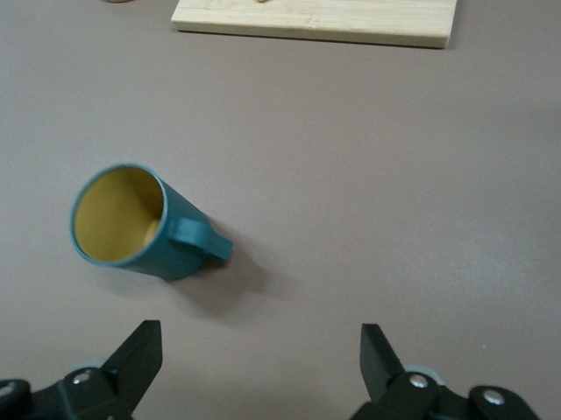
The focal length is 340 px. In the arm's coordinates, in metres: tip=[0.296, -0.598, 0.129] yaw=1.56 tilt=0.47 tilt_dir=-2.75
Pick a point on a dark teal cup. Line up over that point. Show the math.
Dark teal cup: pixel (131, 223)
Where the gripper would land: (302, 337)
Error right in the picture ≈ -0.151 m
Error up in the picture ≈ 0.102 m
Picture right, in the arm's axes = (cos(yaw), sin(yaw)) = (cos(1.56), sin(1.56)) = (0.011, 1.000)
Picture up, in the arm's axes = (-sin(yaw), cos(yaw)) = (-1.000, 0.011)
Move = error right · picture right + error up · picture up = -0.151 · (0.011, 1.000) + 0.102 · (-1.000, 0.011) = (-0.104, -0.150) m
New position = tip + move = (0.296, -0.598) + (-0.104, -0.150) = (0.192, -0.748) m
Length of the move = √((-0.104)² + (-0.150)²) = 0.183 m
Lined up to begin with (within 0.02 m)? 0.183 ≥ 0.02, so no
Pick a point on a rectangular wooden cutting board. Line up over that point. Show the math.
Rectangular wooden cutting board: pixel (392, 22)
Where the gripper would land: (302, 337)
Error right in the picture ≈ 0.109 m
Error up in the picture ≈ 0.311 m
Picture right, in the arm's axes = (cos(yaw), sin(yaw)) = (cos(1.56), sin(1.56)) = (0.011, 1.000)
Picture up, in the arm's axes = (-sin(yaw), cos(yaw)) = (-1.000, 0.011)
Move = error right · picture right + error up · picture up = 0.109 · (0.011, 1.000) + 0.311 · (-1.000, 0.011) = (-0.310, 0.112) m
New position = tip + move = (0.296, -0.598) + (-0.310, 0.112) = (-0.014, -0.486) m
Length of the move = √((-0.310)² + 0.112²) = 0.330 m
Lined up to begin with (within 0.02 m)? 0.330 ≥ 0.02, so no
